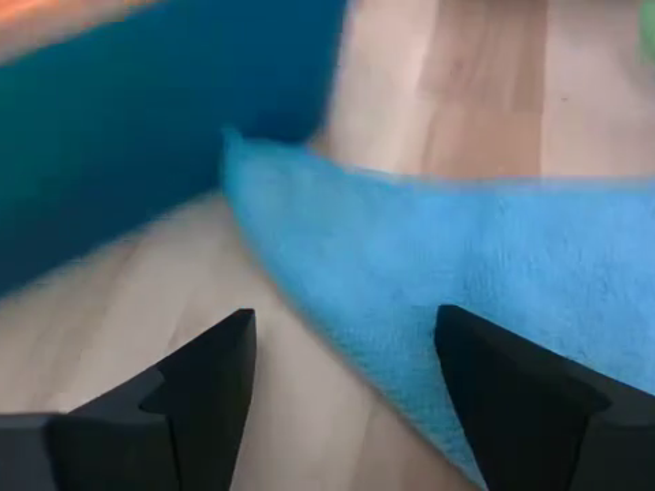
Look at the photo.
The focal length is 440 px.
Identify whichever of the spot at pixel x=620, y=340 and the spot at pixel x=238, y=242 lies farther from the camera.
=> Probably the spot at pixel x=238, y=242.
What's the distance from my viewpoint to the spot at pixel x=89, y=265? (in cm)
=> The spot at pixel x=89, y=265 sits about 12.3 cm away.
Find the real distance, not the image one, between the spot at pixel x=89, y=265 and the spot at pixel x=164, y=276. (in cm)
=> approx 2.3 cm
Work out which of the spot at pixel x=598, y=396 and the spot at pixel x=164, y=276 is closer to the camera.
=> The spot at pixel x=598, y=396 is closest.
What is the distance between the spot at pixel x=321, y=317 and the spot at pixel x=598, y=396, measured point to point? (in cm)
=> Straight line: 6.2 cm.
